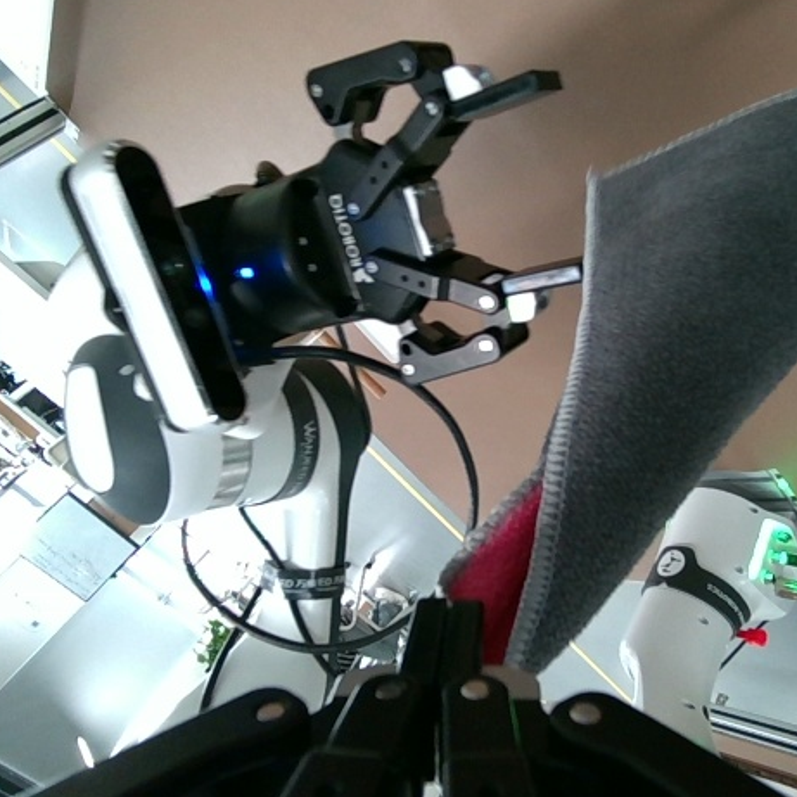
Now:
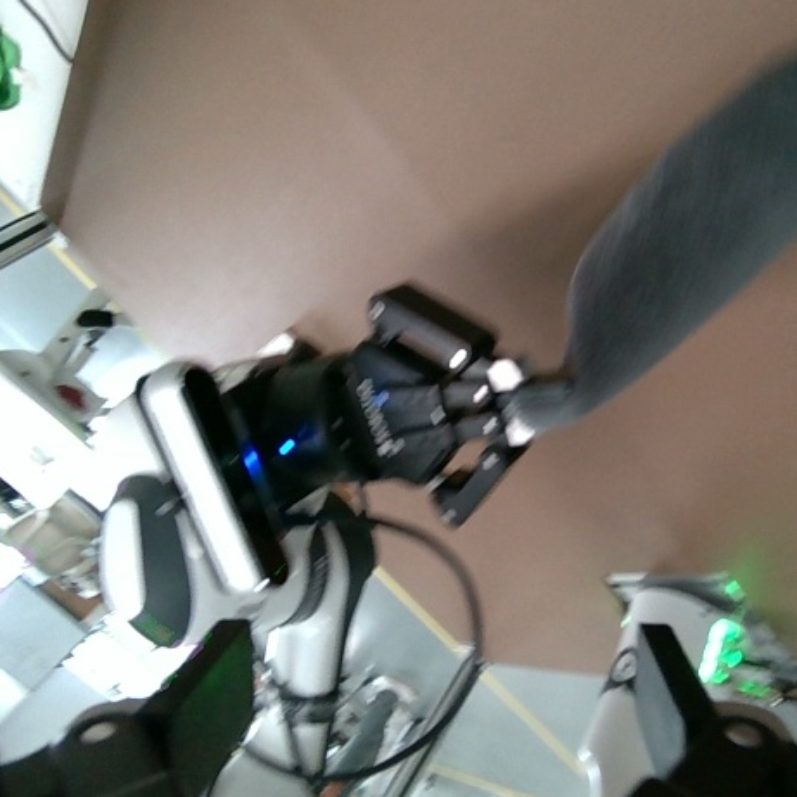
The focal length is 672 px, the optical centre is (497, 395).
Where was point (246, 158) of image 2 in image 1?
[258, 12]
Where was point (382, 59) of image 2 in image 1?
out of view
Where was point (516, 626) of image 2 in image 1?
hidden
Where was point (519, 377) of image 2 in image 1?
moved
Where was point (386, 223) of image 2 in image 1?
hidden
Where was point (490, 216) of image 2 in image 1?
[529, 61]
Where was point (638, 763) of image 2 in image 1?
[681, 655]
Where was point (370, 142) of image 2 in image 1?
out of view
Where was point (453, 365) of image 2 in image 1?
moved
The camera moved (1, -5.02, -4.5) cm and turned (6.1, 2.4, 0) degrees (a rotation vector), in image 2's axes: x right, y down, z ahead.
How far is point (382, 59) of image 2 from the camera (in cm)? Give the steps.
Same point in image 1: out of view, so can't triangulate
Depth by eye: about 57.1 cm
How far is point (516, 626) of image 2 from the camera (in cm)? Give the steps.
Same point in image 1: hidden, so can't triangulate
Depth by eye: about 121.7 cm
